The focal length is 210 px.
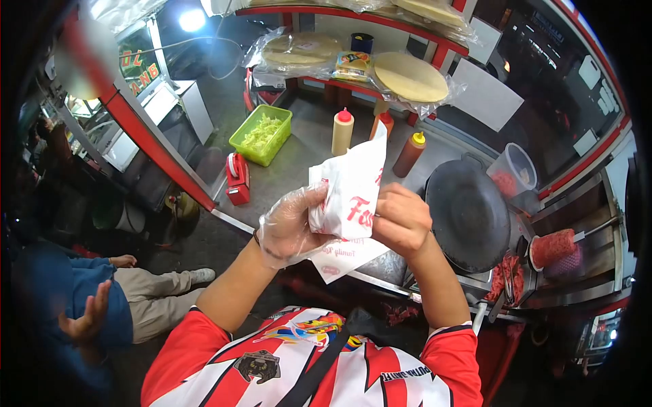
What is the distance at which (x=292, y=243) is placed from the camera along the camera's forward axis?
281 mm

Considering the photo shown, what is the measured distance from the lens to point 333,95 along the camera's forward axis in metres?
0.79

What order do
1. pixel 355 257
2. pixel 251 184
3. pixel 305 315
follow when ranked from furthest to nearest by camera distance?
pixel 251 184 → pixel 355 257 → pixel 305 315

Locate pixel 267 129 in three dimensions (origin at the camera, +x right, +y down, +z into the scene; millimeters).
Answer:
(-210, -285, 717)

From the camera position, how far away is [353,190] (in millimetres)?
200

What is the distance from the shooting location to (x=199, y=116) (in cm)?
151.0

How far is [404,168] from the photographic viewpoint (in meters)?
0.65

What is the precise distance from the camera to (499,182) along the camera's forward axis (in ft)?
2.18

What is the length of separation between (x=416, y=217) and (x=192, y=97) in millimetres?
1881

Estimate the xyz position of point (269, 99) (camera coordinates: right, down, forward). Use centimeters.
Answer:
(-33.2, -65.6, 113.2)

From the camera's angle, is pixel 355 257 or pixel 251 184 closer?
pixel 355 257

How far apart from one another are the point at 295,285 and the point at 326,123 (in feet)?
2.61

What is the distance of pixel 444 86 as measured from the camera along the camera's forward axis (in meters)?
0.44

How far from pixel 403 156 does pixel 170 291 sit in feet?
5.13

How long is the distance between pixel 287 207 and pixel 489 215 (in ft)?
1.96

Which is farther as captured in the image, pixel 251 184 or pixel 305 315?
pixel 251 184

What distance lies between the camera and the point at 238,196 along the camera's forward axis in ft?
1.98

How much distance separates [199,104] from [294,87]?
118.6 centimetres

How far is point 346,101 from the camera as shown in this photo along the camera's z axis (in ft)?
2.65

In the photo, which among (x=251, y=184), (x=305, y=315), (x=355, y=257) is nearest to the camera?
(x=305, y=315)

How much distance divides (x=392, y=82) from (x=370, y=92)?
7.8cm

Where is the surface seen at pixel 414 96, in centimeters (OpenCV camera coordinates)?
(22.0, -26.7, 42.1)
